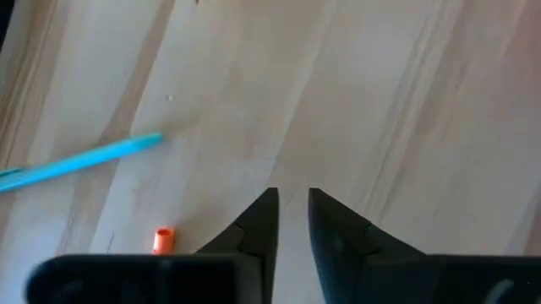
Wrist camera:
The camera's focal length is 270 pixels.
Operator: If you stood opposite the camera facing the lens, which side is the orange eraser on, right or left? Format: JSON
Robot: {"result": "right"}
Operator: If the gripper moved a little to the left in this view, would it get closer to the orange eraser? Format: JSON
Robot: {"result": "yes"}
